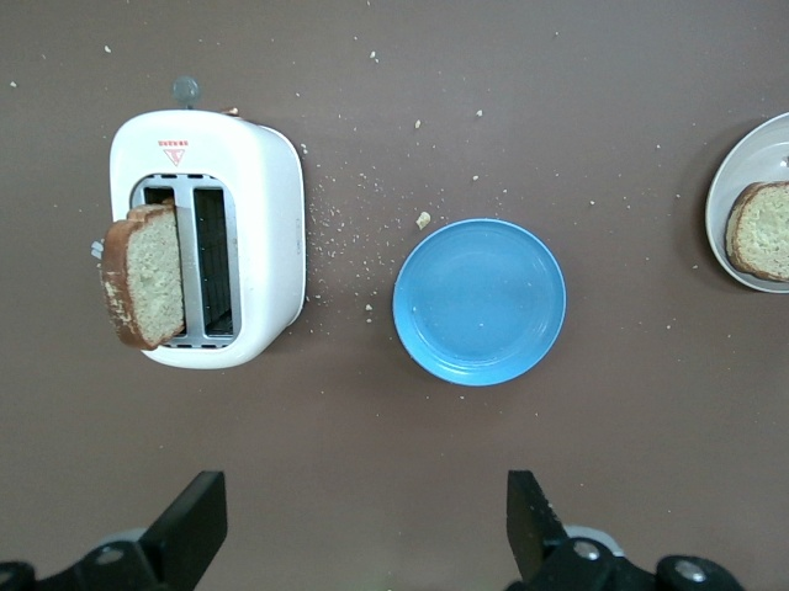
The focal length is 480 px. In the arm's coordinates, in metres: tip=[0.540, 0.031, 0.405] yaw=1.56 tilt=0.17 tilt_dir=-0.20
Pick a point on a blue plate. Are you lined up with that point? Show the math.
Blue plate: at (481, 296)
Going straight down, the gripper lands at: (400, 264)
Offset right in the image ≈ 0.094 m
Offset up in the image ≈ -0.037 m
Image right, in the arm's axes = (cos(yaw), sin(yaw)) = (cos(1.56), sin(1.56)) = (0.011, 1.000)
Image up, in the arm's axes = (-sin(yaw), cos(yaw)) = (-1.000, 0.011)
Move = offset right · image right + offset up · image up = 0.094 · (0.011, 1.000) + (-0.037) · (-1.000, 0.011) = (0.038, 0.094) m
Target = tip + move = (0.540, 0.031) + (0.038, 0.094) = (0.578, 0.125) m
Length of the move = √(0.038² + 0.094²) = 0.101 m
Lined up (within 0.02 m)? 0.101 ≥ 0.02, so no
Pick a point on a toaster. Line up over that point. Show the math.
Toaster: at (228, 171)
Going straight down, the gripper lands at: (400, 264)
Offset right in the image ≈ -0.132 m
Offset up in the image ≈ 0.108 m
Image right, in the arm's axes = (cos(yaw), sin(yaw)) = (cos(1.56), sin(1.56)) = (0.011, 1.000)
Image up, in the arm's axes = (-sin(yaw), cos(yaw)) = (-1.000, 0.011)
Move = offset right · image right + offset up · image up = -0.132 · (0.011, 1.000) + 0.108 · (-1.000, 0.011) = (-0.109, -0.131) m
Target = tip + move = (0.540, 0.031) + (-0.109, -0.131) = (0.431, -0.100) m
Length of the move = √((-0.109)² + (-0.131)²) = 0.170 m
Lined up before moving (within 0.02 m)? 0.170 ≥ 0.02, so no
